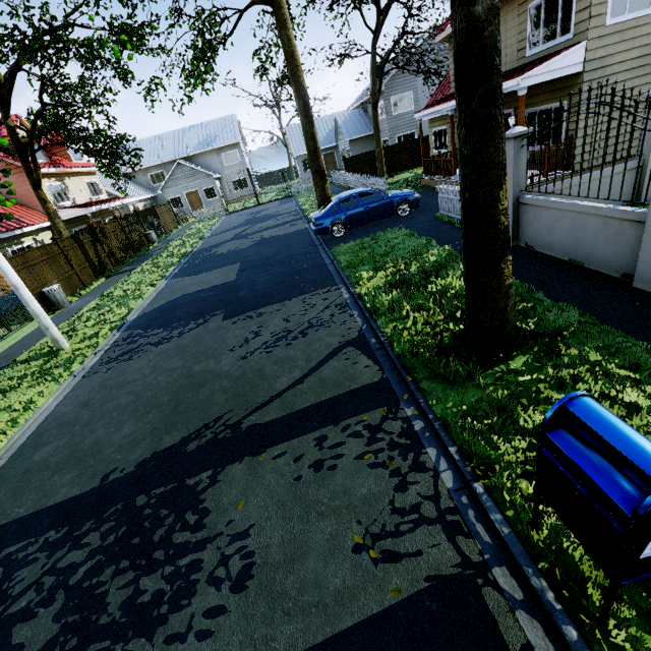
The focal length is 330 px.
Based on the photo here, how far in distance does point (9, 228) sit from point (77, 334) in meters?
13.8

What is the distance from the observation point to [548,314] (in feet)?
16.6

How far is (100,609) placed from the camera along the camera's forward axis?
3.07m

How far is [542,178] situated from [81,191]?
98.6 ft

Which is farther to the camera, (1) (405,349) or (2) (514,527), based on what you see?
(1) (405,349)

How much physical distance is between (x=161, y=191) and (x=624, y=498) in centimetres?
4324

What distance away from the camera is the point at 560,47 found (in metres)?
10.1

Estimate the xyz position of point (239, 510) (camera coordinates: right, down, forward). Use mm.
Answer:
(-960, 2062, 3635)

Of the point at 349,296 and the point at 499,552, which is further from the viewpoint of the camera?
the point at 349,296

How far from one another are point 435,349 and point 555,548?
263cm

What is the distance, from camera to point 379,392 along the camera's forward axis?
4.77 metres

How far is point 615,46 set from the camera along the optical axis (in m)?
9.48

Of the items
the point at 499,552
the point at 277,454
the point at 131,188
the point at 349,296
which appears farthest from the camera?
the point at 131,188

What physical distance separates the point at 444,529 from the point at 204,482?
9.26 ft

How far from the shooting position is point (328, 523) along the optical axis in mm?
3270

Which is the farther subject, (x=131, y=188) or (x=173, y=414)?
(x=131, y=188)

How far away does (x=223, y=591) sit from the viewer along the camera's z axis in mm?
2957

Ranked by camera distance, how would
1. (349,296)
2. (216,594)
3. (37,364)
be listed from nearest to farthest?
(216,594), (349,296), (37,364)

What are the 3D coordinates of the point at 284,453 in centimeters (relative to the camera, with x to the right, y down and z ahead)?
(-53, 164, 419)

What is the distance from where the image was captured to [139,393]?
6387 mm

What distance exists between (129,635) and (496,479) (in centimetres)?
360

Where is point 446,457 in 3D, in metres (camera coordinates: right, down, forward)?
(1.34, 1.46, 3.62)

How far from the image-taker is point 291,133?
40.7 metres
